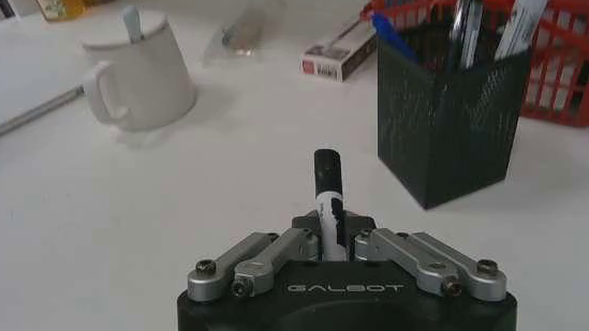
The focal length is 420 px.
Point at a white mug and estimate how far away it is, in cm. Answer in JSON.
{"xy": [140, 72], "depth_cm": 39.3}
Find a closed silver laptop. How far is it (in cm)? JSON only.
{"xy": [3, 84], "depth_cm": 52.3}
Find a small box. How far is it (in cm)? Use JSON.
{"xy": [341, 50], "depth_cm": 47.6}
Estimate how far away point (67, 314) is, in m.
0.26
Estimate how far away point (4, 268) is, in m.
0.30
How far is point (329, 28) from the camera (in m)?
0.59
